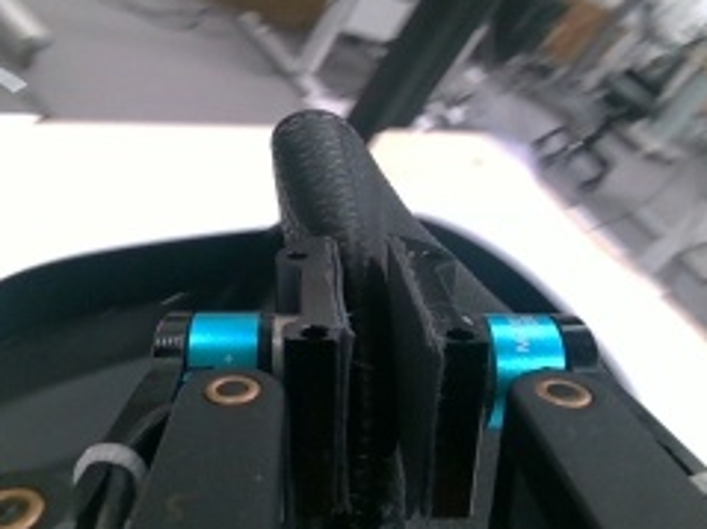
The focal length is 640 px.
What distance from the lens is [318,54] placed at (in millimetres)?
2206

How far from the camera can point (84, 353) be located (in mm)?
180

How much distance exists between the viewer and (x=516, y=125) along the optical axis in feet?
10.653

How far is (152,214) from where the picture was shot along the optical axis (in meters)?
0.262

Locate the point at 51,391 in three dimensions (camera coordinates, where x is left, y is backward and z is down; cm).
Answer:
(8.2, -16.7, 3.5)

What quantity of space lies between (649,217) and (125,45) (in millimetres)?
2319

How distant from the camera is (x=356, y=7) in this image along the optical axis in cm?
218.1

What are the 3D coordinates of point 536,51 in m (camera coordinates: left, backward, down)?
(-1.013, -3.715, -1.186)

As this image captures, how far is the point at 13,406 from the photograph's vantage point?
0.158 meters

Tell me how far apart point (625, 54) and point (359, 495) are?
3936mm

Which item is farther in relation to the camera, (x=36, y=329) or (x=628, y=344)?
(x=628, y=344)

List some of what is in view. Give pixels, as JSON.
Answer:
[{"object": "textured black wallet", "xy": [329, 187]}]

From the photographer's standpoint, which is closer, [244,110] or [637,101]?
[244,110]

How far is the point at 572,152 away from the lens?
129.62 inches

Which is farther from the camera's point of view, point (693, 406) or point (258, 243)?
point (693, 406)

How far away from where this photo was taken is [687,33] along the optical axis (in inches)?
133.26

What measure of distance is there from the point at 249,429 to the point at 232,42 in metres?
2.261

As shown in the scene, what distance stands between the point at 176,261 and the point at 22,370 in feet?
0.186
